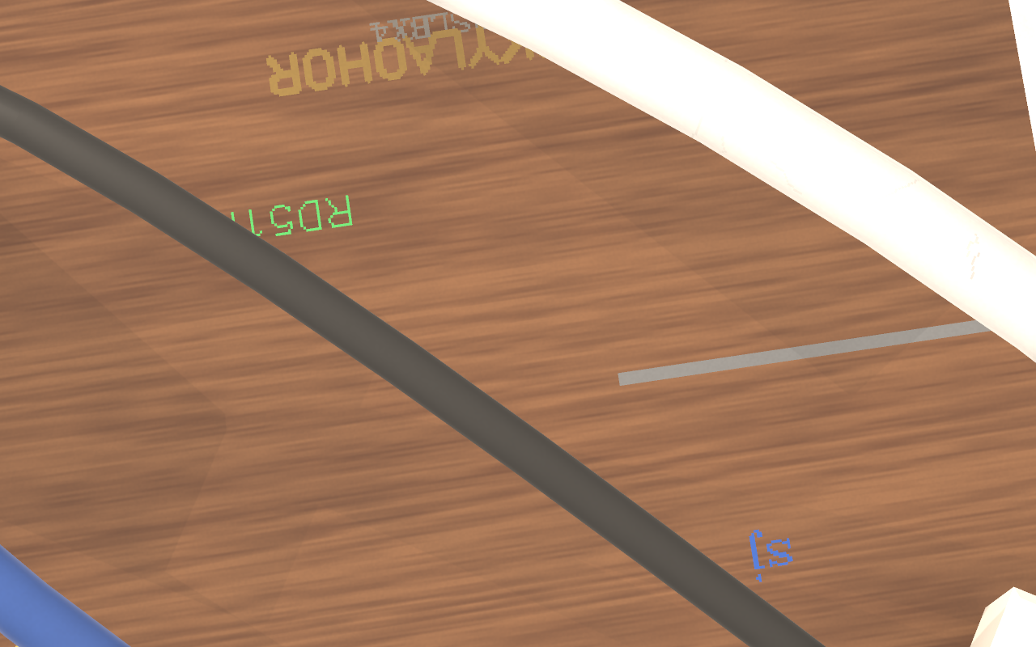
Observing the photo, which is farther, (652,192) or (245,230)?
(652,192)

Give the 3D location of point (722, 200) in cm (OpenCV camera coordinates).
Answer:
(4.8, -2.9, 86.3)

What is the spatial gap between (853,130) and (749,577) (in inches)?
4.31

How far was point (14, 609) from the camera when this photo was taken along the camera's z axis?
23.51 inches

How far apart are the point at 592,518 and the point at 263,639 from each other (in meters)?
0.238

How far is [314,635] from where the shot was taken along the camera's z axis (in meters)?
0.845

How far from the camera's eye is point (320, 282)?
0.614 metres

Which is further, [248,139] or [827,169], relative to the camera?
[248,139]

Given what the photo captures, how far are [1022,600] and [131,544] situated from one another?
20.7 cm

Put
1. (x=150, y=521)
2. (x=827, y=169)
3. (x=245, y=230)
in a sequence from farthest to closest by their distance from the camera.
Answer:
(x=150, y=521), (x=245, y=230), (x=827, y=169)

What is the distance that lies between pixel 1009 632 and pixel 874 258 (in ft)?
0.355

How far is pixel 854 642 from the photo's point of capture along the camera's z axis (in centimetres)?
84.5

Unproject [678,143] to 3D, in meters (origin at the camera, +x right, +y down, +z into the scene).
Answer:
(0.038, -0.043, 0.866)

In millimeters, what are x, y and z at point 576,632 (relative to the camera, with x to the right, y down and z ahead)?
(14, 72, 845)

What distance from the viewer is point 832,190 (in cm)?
55.1

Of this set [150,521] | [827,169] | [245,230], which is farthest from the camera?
[150,521]

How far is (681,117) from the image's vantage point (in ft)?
1.819

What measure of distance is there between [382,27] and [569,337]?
8.7cm

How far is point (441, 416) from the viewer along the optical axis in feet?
2.022

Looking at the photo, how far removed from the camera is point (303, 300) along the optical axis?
0.612 meters

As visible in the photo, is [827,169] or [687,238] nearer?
[827,169]

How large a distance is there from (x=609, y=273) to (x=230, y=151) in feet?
0.309

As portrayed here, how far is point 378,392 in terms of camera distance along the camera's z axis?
2.805 feet
